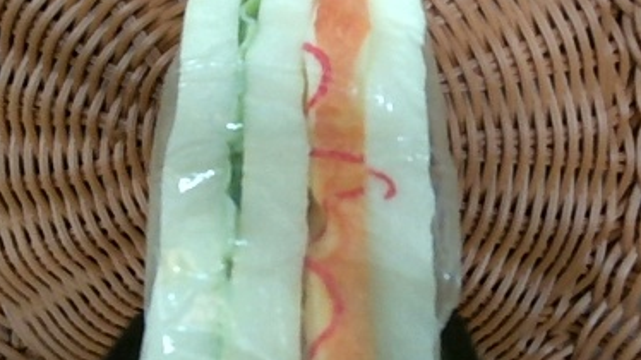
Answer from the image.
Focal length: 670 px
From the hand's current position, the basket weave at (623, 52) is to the right.
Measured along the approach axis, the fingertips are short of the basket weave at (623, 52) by 4.1 cm.
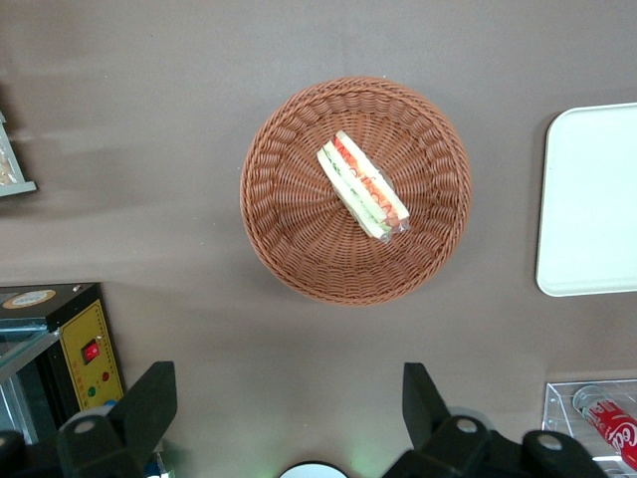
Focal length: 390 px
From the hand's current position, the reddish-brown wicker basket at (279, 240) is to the left.
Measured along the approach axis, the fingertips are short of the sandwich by 29.8 cm.
